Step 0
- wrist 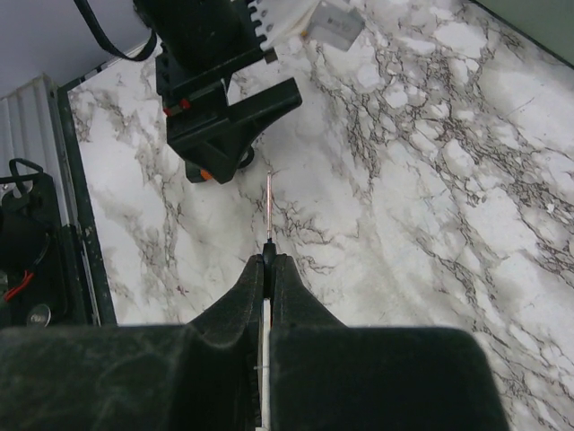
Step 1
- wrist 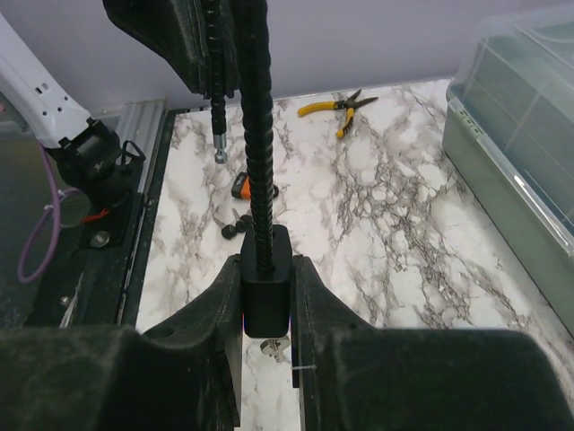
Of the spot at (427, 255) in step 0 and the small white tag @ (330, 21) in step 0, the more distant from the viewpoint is the spot at (427, 255) in step 0.
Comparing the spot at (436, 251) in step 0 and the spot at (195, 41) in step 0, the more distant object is the spot at (436, 251) in step 0.
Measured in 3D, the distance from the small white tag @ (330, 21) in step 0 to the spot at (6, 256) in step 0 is 39.4 cm.
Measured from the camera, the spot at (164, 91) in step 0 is 25.3 cm away.
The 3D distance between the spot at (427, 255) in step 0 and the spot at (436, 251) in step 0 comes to 0.8 cm.
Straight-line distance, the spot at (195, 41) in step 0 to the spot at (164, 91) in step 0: 4.4 cm.
